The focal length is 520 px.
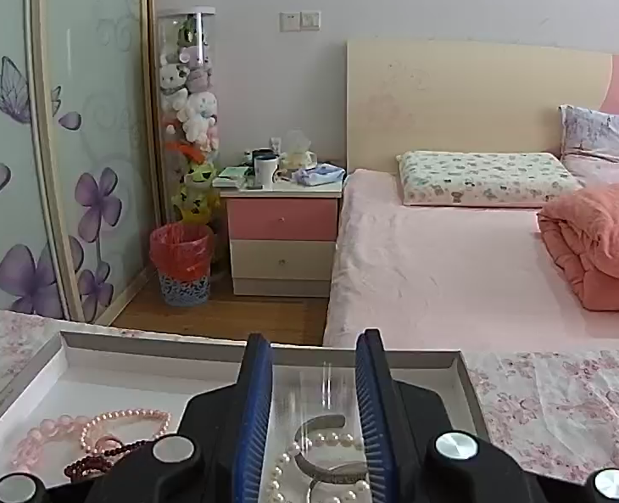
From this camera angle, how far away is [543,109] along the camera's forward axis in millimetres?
2013

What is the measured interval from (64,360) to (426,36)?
2049mm

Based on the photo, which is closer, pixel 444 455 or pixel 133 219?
pixel 444 455

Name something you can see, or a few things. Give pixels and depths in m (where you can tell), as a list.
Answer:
- shallow grey-and-white tray (145,344): 0.402 m
- white pearl bracelet (307,481)

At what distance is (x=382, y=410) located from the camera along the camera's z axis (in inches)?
3.63

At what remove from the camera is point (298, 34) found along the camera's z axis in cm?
210.3

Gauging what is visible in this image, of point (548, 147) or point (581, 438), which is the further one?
point (548, 147)

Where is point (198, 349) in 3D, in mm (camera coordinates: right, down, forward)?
(-86, 77, 398)

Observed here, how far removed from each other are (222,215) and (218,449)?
214.0 cm

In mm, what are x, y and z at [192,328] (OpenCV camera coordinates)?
(-439, 294, 1933)

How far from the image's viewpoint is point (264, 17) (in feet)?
6.859

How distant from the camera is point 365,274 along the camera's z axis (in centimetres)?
130.6

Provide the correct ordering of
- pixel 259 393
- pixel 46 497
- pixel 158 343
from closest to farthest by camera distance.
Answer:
pixel 46 497
pixel 259 393
pixel 158 343

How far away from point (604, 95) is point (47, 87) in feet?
7.152

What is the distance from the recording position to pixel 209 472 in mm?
77

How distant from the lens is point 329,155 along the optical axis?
227.4 cm

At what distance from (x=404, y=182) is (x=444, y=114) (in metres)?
0.440

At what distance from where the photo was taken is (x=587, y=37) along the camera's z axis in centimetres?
194.6
